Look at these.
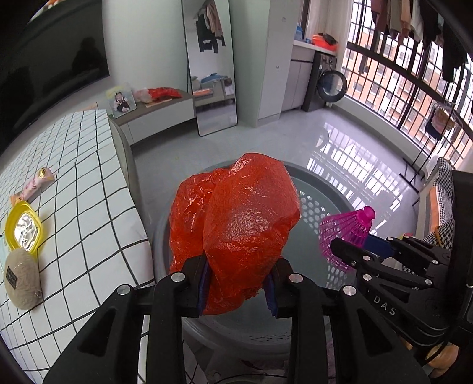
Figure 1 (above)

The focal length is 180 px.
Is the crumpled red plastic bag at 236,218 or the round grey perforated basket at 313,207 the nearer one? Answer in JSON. {"answer": "crumpled red plastic bag"}
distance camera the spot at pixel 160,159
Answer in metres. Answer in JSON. {"answer_m": 1.276}
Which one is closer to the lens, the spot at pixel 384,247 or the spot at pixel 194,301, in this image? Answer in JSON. {"answer": "spot at pixel 194,301"}
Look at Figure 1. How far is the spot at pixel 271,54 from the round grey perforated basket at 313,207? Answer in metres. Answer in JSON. {"answer_m": 1.412}
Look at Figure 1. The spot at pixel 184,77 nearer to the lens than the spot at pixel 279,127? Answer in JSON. {"answer": true}
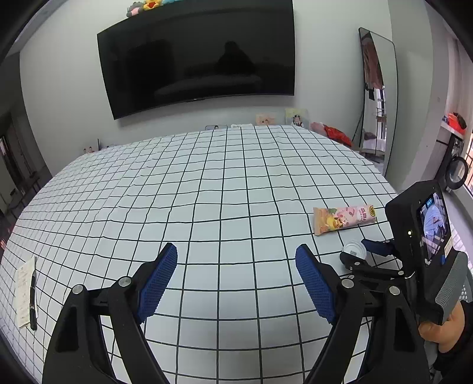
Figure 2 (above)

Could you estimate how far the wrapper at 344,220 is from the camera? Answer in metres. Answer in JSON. {"answer_m": 0.241}
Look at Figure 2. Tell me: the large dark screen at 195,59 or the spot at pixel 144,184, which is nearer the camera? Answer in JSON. {"answer": "spot at pixel 144,184"}
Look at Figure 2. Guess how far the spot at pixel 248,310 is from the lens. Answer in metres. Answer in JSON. {"answer_m": 0.182}
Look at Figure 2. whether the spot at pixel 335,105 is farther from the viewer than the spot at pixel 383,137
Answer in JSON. {"answer": false}
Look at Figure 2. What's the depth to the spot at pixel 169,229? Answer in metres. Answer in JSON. {"answer_m": 0.279}
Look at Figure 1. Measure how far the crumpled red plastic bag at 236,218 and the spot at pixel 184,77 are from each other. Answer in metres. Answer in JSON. {"answer_m": 1.578}
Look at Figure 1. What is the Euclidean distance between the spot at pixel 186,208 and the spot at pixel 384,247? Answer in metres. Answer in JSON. {"answer_m": 0.186}
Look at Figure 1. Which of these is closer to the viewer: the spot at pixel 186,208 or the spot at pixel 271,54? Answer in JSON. {"answer": "spot at pixel 186,208"}
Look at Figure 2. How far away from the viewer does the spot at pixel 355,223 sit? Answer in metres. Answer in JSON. {"answer_m": 0.241}
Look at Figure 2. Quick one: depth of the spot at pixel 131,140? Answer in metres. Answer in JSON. {"answer_m": 1.321}
